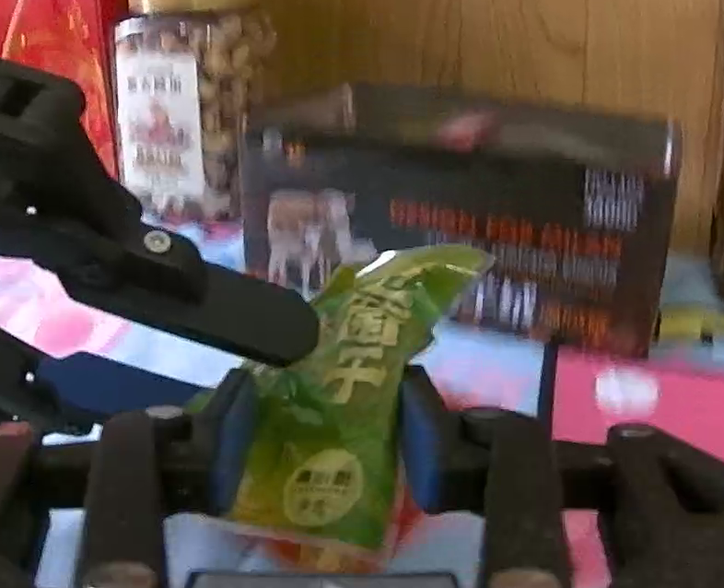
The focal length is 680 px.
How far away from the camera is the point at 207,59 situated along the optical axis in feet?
1.23

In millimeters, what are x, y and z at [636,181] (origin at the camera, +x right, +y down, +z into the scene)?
(104, -41, 243)

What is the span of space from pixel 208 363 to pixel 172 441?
0.18 meters

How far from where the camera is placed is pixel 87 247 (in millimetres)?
115

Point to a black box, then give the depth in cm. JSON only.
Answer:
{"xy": [460, 220], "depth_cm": 28.0}

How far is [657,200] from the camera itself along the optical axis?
0.799 feet

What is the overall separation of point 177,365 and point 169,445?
18.8 centimetres

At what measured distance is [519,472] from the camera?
82mm

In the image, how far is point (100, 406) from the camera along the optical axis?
166mm

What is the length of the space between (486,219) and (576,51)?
20.3 cm

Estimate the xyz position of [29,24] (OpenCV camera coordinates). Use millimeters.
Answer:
(-232, -185, 413)

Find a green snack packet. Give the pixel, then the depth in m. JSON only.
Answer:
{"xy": [340, 395], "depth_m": 0.132}

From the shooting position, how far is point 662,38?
380mm

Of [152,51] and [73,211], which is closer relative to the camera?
[73,211]

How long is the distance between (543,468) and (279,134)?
0.809 ft

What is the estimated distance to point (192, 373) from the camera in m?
0.27

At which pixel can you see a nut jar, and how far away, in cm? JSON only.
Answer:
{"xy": [192, 91], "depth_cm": 37.7}

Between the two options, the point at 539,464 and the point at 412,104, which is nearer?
the point at 539,464

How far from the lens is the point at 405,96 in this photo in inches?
15.20
